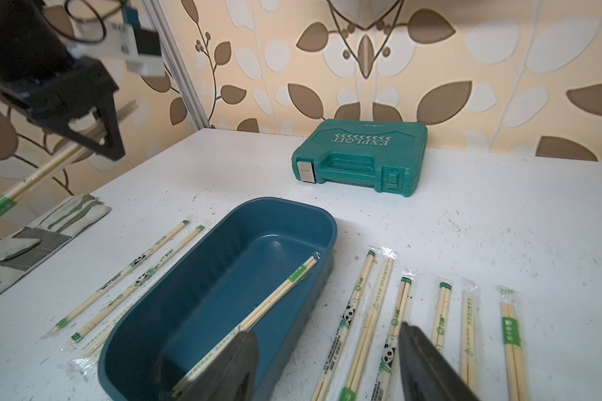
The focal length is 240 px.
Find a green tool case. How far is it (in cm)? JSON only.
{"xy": [354, 153], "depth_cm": 45.2}
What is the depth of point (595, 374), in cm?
21.2
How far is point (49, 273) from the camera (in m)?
0.40
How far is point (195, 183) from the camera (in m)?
0.56
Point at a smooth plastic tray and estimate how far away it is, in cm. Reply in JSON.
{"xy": [250, 252], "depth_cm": 36.9}
